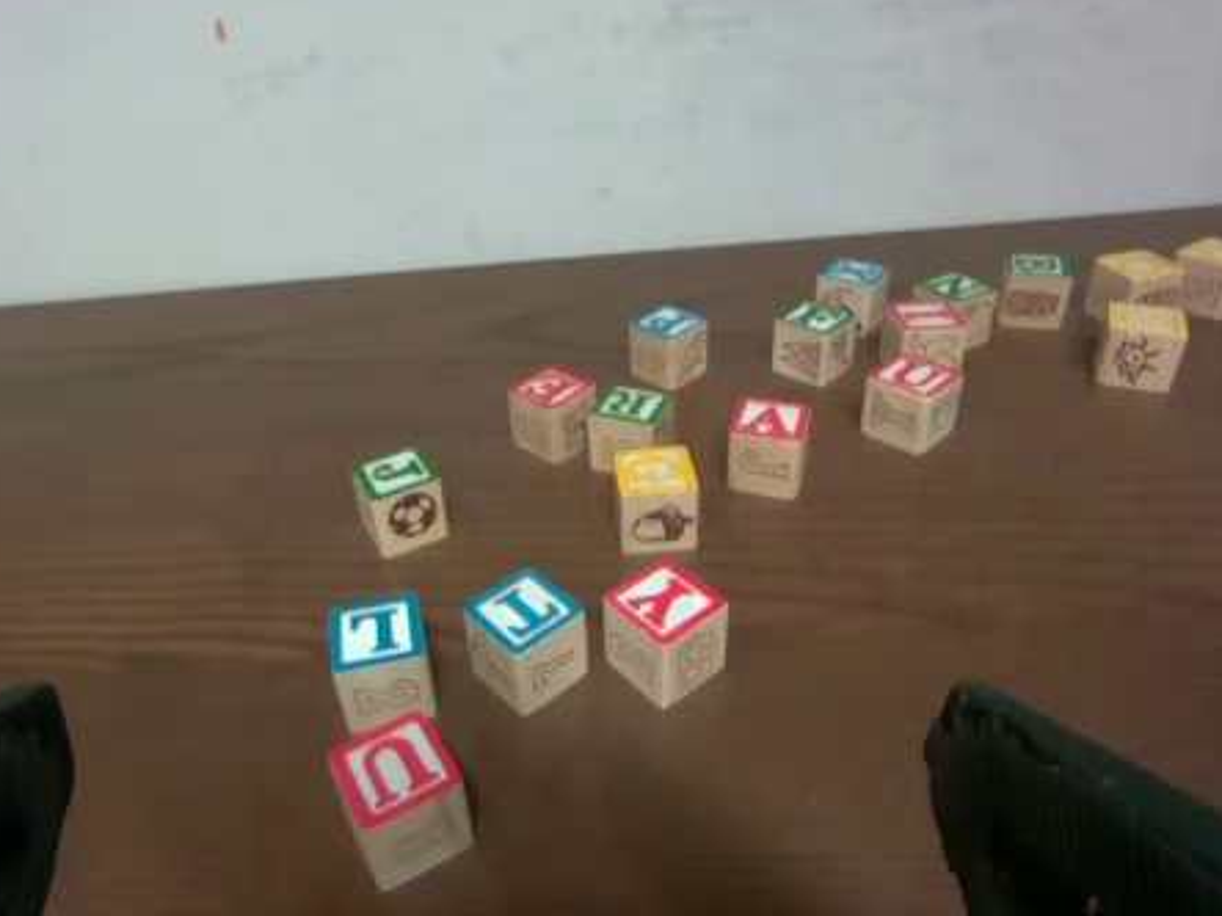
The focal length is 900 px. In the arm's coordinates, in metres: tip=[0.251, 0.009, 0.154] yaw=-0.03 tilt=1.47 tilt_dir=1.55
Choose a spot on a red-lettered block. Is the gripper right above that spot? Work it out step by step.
Red-lettered block: at (922, 324)
Going straight down, the gripper lands: below the picture
Gap right in the picture ≈ 0.193 m
Gap up in the picture ≈ 0.323 m
Picture right, in the arm's axes = (cos(yaw), sin(yaw)) = (cos(-0.03), sin(-0.03)) = (1.000, -0.030)
Picture up, in the arm's axes = (-sin(yaw), cos(yaw)) = (0.030, 1.000)
Move = gap right · picture right + gap up · picture up = 0.193 · (1.000, -0.030) + 0.323 · (0.030, 1.000) = (0.203, 0.317) m
New position = tip + move = (0.251, 0.009) + (0.203, 0.317) = (0.454, 0.326) m
Length of the move = √(0.203² + 0.317²) = 0.376 m
Lined up (within 0.02 m)? 0.376 ≥ 0.02, so no
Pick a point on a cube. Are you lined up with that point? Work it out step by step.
Cube: at (525, 616)
Going straight down, the gripper lands: below the picture
Gap right in the picture ≈ -0.001 m
Gap up in the picture ≈ 0.152 m
Picture right, in the arm's axes = (cos(yaw), sin(yaw)) = (cos(-0.03), sin(-0.03)) = (1.000, -0.030)
Picture up, in the arm's axes = (-sin(yaw), cos(yaw)) = (0.030, 1.000)
Move = gap right · picture right + gap up · picture up = -0.001 · (1.000, -0.030) + 0.152 · (0.030, 1.000) = (0.004, 0.152) m
New position = tip + move = (0.251, 0.009) + (0.004, 0.152) = (0.255, 0.161) m
Length of the move = √(0.004² + 0.152²) = 0.152 m
Lined up (within 0.02 m)? 0.152 ≥ 0.02, so no
